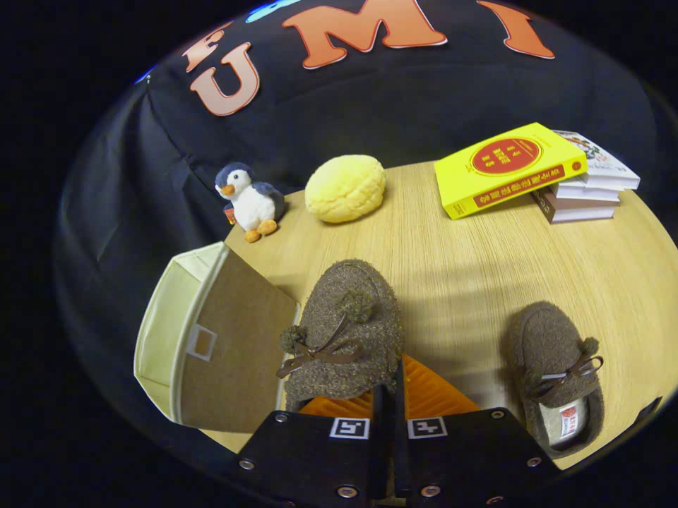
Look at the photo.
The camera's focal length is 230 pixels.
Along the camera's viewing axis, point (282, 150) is 71 centimeters out.
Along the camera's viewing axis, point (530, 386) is 11 centimeters out.
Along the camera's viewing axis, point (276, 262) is 49 centimeters out.
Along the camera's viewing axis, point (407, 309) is 29 centimeters out.
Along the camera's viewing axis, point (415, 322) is 27 centimeters out.
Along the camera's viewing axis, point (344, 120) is 54 centimeters out.
